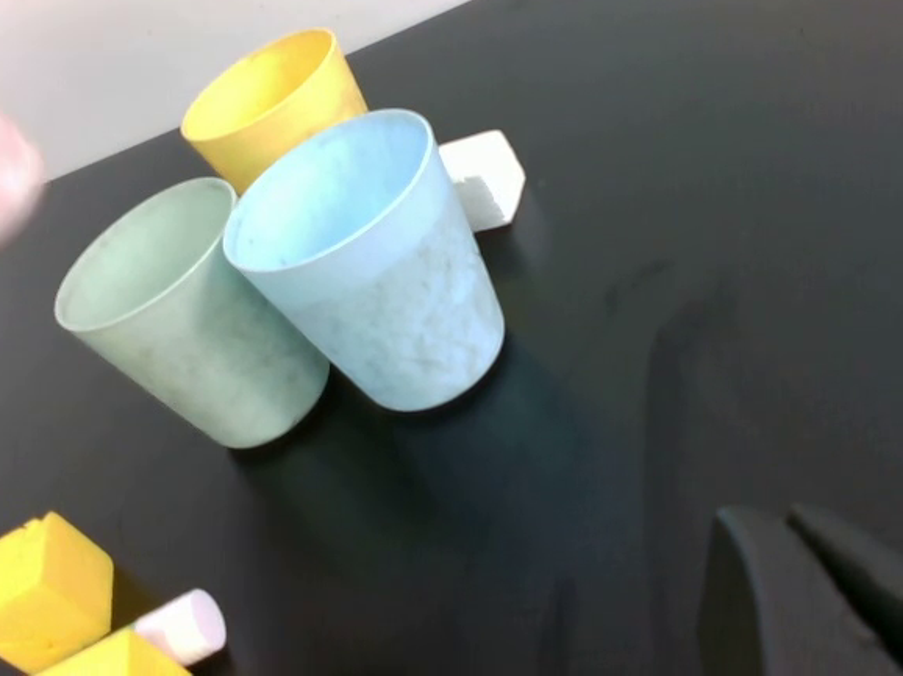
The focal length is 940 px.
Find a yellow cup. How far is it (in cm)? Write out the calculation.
Pixel: (294, 102)
Edges: (200, 153), (345, 58)
Size in the image = sqrt((345 - 200)**2 + (153 - 58)**2) = 173 px
Actual size ~ 7.3 cm
Depth = focal length * actual size / size in the image = 940 * 7.3 / 173 = 39.7 cm
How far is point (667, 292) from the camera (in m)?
0.299
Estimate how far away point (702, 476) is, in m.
0.247
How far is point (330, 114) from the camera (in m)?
0.387
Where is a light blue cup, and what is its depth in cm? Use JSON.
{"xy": [391, 286], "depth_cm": 27.2}
